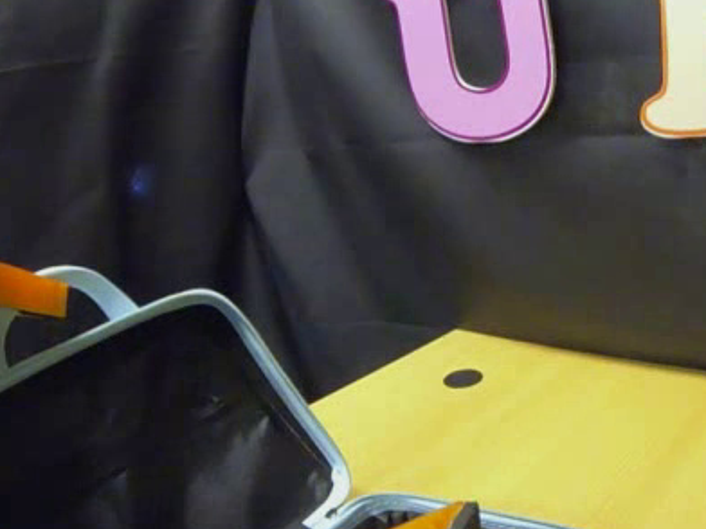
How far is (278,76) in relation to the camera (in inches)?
40.94

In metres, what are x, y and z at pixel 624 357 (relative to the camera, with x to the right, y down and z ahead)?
(0.350, 0.143, 0.690)

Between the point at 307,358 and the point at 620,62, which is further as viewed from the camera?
the point at 307,358

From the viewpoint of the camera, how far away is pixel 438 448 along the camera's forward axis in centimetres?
61.3

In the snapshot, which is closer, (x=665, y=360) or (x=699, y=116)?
(x=699, y=116)

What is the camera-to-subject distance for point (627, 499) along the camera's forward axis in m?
0.44

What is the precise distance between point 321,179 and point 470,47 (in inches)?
15.43

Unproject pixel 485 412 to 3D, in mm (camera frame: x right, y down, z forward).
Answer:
(150, 202, 661)

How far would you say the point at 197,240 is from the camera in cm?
108.4

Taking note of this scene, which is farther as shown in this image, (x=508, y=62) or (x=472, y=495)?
(x=508, y=62)

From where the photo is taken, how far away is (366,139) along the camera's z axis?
2.967ft

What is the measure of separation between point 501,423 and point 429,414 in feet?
0.32

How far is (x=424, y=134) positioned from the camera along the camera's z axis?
0.81 meters

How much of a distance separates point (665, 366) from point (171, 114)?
3.165ft

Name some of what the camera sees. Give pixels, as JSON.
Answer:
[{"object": "lid", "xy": [130, 466]}]

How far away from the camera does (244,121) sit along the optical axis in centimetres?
114.4

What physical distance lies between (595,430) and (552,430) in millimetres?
49

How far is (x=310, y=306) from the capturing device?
114.2 cm
